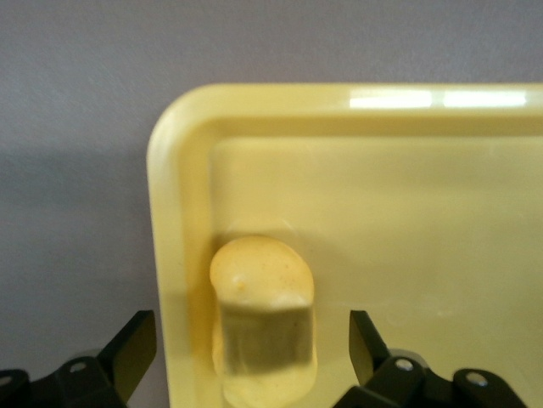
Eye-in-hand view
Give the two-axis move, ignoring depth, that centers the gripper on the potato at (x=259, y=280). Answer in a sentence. Translate 3 millimetres right and 27 millimetres up.
